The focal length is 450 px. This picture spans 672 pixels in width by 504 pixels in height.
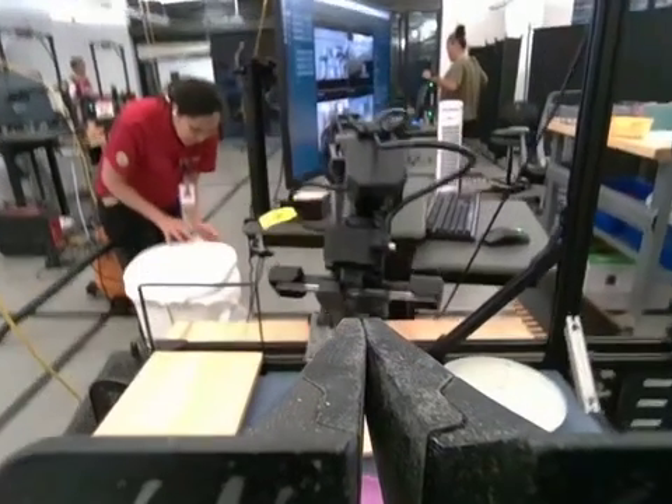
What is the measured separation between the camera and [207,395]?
67.8 cm

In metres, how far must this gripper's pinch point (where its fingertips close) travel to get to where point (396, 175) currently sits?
0.34

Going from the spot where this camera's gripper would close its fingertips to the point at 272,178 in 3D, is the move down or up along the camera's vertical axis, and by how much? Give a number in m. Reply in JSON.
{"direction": "up", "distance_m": 0.209}

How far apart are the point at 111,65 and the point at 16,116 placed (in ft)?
4.43

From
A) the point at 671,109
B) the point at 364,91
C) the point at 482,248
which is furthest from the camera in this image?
the point at 671,109

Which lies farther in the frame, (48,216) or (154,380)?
(48,216)

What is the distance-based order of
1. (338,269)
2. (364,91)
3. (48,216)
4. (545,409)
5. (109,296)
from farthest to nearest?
(48,216), (109,296), (364,91), (545,409), (338,269)

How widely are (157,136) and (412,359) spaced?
1.75m

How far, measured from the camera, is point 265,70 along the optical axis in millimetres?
1063

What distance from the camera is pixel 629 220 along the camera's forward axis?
2.20 meters

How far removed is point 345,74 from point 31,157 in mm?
3464

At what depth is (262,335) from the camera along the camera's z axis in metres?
0.90

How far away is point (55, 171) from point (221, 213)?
144.7 cm

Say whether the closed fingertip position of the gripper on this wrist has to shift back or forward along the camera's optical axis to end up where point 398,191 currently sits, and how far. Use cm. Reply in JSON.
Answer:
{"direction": "forward", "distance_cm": 33.1}

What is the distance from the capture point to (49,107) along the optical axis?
11.706ft

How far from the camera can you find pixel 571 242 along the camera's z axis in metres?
0.72

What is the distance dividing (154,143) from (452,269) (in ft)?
3.87

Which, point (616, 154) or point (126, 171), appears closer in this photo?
point (126, 171)

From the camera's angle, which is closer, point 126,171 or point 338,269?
point 338,269

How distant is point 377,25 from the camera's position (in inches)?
51.13

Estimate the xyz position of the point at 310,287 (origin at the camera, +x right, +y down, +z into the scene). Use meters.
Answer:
(-0.028, 0.038, 0.481)

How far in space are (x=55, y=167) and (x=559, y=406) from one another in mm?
4047

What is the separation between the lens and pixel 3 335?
2503mm

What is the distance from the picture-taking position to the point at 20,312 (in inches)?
103.42

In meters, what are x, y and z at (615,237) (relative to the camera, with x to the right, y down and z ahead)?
(1.481, -0.077, 2.414)

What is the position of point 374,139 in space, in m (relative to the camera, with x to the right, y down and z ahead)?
(0.037, -0.108, 0.438)

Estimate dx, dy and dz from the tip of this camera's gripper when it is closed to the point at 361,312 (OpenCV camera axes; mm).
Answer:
(18, 43, 360)
